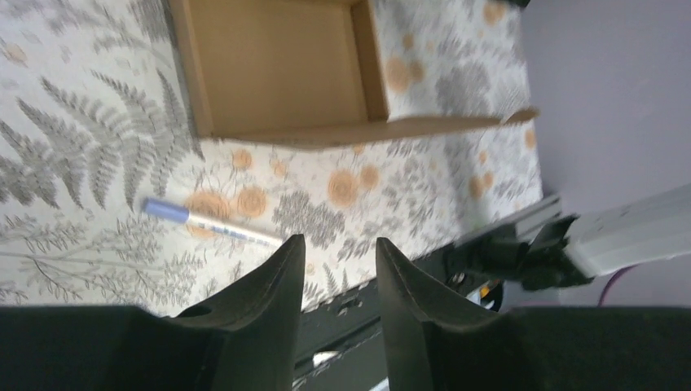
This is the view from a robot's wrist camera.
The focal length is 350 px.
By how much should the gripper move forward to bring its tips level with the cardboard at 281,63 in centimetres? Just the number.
24.3

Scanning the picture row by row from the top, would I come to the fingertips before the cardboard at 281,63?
no

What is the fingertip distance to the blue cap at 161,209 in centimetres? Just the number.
18.4

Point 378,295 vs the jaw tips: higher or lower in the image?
lower

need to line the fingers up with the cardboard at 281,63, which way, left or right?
left

